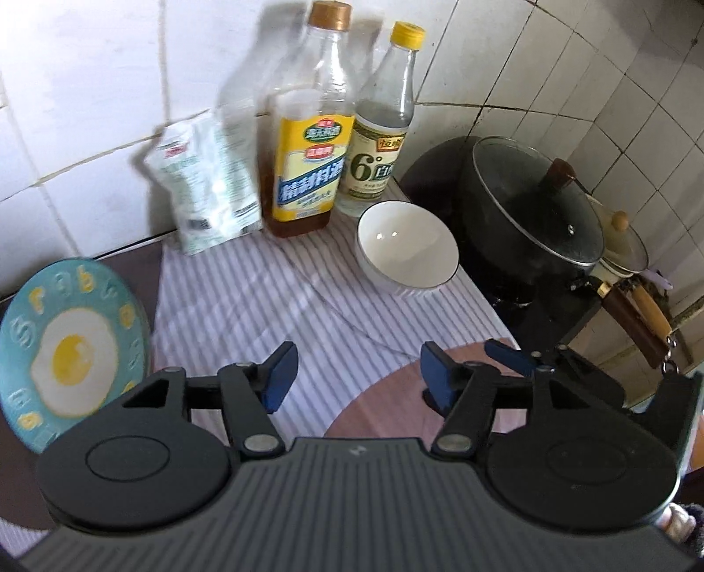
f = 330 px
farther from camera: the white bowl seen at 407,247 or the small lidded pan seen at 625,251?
It's the small lidded pan.
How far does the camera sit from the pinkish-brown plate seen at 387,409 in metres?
Its depth is about 0.306 metres.
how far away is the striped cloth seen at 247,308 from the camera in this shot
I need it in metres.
0.328 metres or so.
